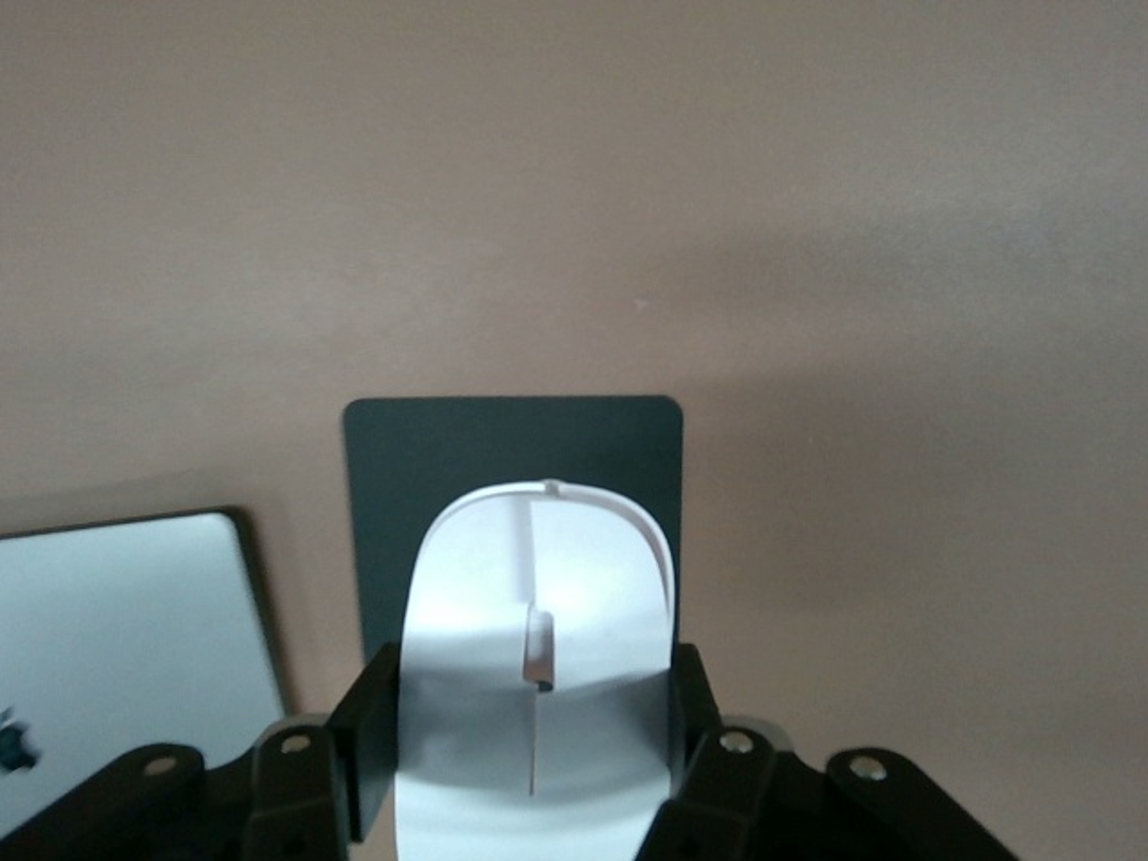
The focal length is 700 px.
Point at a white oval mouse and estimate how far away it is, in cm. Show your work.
Pixel: (540, 608)
Edges: (401, 667), (666, 677)
Size in the image = √((666 - 401)² + (677 - 667)²) = 265 px
Physical size ≈ 5.3 cm
Depth = focal length · physical size / size in the image = 700 · 5.3 / 265 = 14.0 cm
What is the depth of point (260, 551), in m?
0.343
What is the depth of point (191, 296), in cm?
31.9
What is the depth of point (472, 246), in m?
0.310
